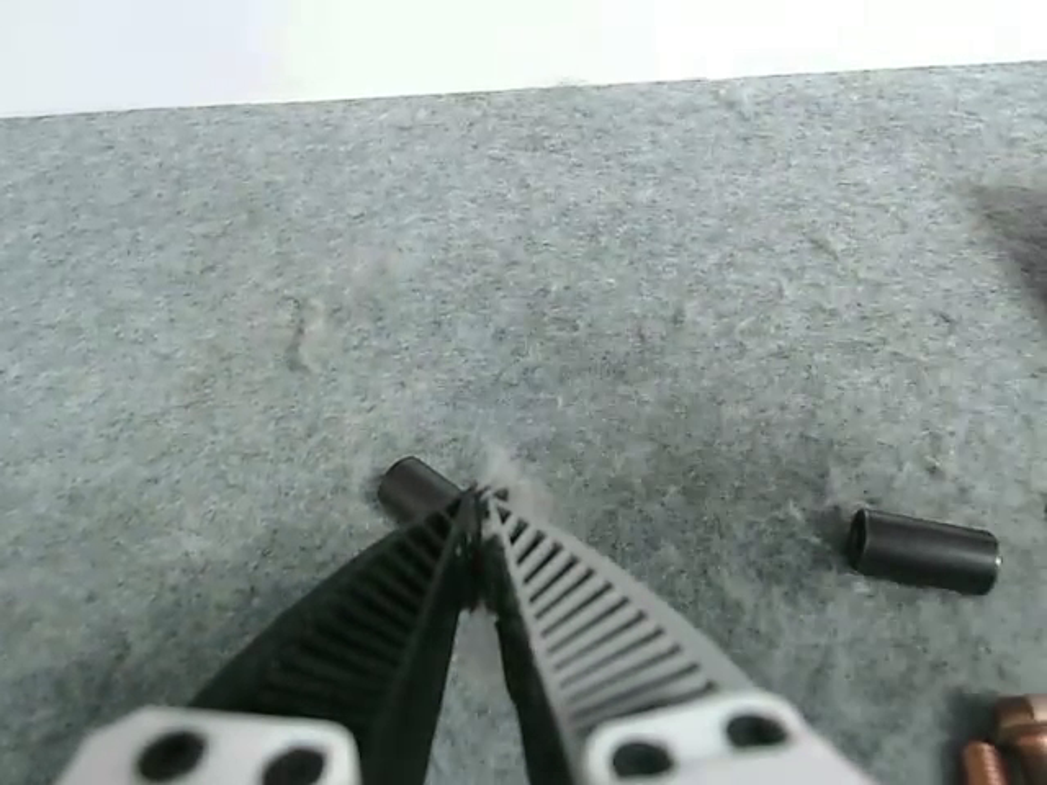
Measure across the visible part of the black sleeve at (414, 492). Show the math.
Physical size ≈ 1.9 cm
Edges: (390, 516), (436, 471)
Apparent size = sqrt((436 - 390)^2 + (516 - 471)^2) = 64 px
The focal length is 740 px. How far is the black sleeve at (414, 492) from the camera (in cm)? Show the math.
Depth = focal length * physical size / apparent size = 740 * 1.9 / 64 = 22.0 cm
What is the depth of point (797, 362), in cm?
26.0
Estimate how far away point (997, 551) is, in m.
0.19
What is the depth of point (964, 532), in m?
0.20
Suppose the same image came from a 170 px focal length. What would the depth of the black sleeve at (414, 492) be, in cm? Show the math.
Depth = focal length * physical size / apparent size = 170 * 1.9 / 64 = 5.0 cm
